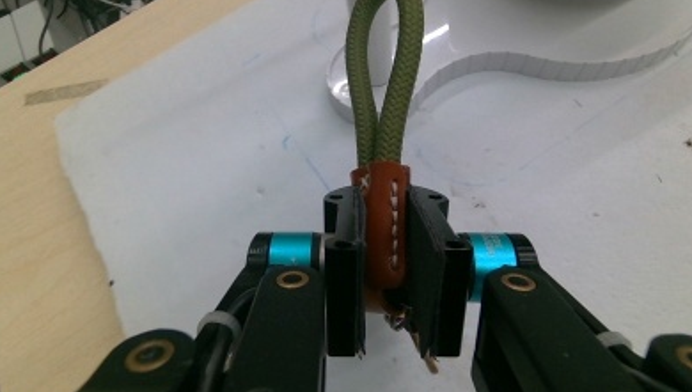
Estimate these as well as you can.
Question: Is the spot at (43, 68) further back in the scene than the spot at (536, 222)?
A) No
B) Yes
Answer: B) Yes

Question: Is the spot at (130, 91) further back in the scene than the spot at (604, 196)?
A) Yes
B) No
Answer: A) Yes

Question: Is the spot at (188, 380) further back in the scene than the spot at (558, 48)?
A) Yes
B) No
Answer: B) No

Question: What distance is there between the spot at (188, 380) and the spot at (536, 222)?
A) 18.8 centimetres
B) 9.4 centimetres
Answer: A) 18.8 centimetres

Question: Please report the distance between the lens and the spot at (261, 288).
A) 9.7 centimetres
B) 6.7 centimetres
Answer: B) 6.7 centimetres

Question: How much distance lies between the spot at (558, 48) and the spot at (604, 196), point to point?
A) 8.6 centimetres
B) 4.1 centimetres
C) 18.1 centimetres
Answer: A) 8.6 centimetres

Question: how far is it the spot at (261, 288) to the spot at (130, 91)
A) 2.5 centimetres
B) 25.2 centimetres
C) 5.5 centimetres
D) 11.7 centimetres
Answer: B) 25.2 centimetres

